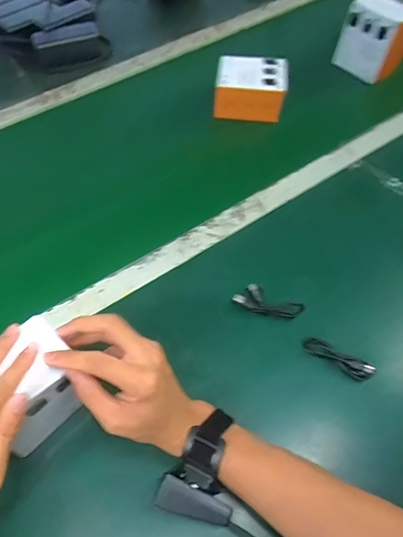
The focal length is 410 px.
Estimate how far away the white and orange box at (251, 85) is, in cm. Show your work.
Edge pixels: (214, 88), (288, 88)
True size ≈ 13.5 cm
Size in the image = 288 − 214 = 74 px
Distance = focal length × true size ÷ size in the image = 410 × 13.5 ÷ 74 = 74.8 cm
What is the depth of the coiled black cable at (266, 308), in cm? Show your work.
Edge pixels: (236, 293), (294, 318)
True size ≈ 7.8 cm
Size in the image = √((294 − 236)² + (318 − 293)²) = 63 px
Distance = focal length × true size ÷ size in the image = 410 × 7.8 ÷ 63 = 50.8 cm
